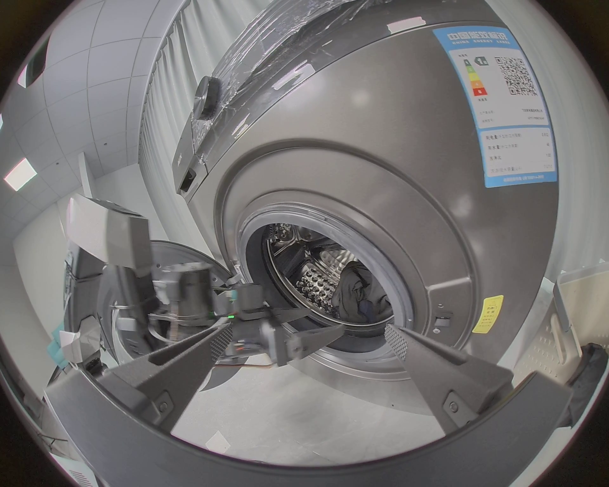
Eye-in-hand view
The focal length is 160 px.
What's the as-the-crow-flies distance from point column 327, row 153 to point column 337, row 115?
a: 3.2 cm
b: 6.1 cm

a

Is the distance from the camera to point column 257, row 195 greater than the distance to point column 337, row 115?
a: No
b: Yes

b

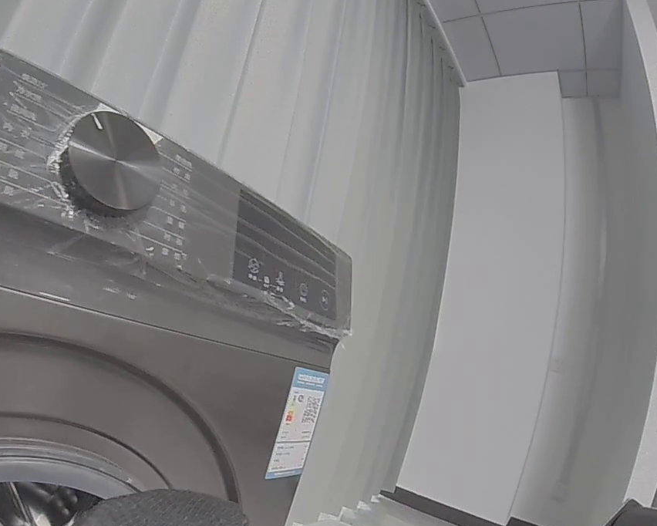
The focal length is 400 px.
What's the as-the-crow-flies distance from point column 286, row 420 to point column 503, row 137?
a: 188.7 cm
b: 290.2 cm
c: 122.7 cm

b

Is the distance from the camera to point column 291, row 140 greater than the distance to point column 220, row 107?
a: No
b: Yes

b

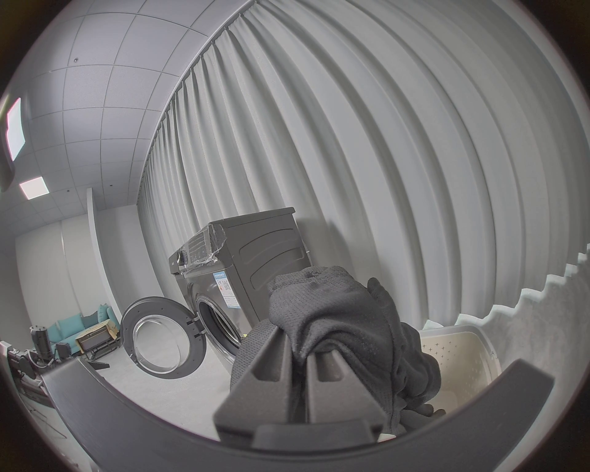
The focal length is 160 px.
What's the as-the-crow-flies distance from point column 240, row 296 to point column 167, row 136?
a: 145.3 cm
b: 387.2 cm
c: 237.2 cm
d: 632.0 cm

c

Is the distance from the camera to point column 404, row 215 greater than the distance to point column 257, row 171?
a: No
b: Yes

a

